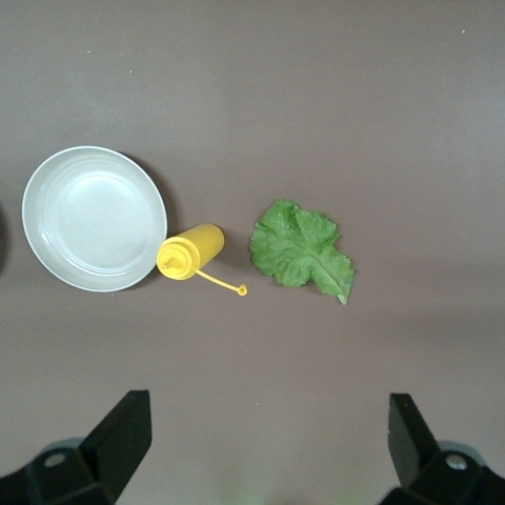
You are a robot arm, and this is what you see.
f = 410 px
the lettuce leaf ahead of fingertips along the gripper's pointing direction: 41 centimeters
